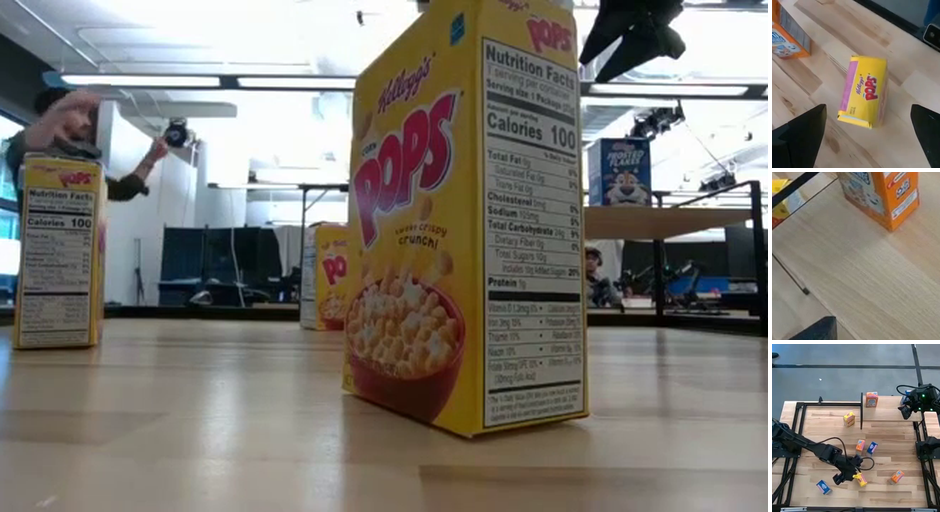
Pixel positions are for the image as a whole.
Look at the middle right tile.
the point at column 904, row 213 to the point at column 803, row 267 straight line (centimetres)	11.5
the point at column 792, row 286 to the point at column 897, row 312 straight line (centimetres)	24.2
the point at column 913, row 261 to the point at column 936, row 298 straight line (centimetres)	4.4
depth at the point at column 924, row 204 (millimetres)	333
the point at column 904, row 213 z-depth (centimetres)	31.3
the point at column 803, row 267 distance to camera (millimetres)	323
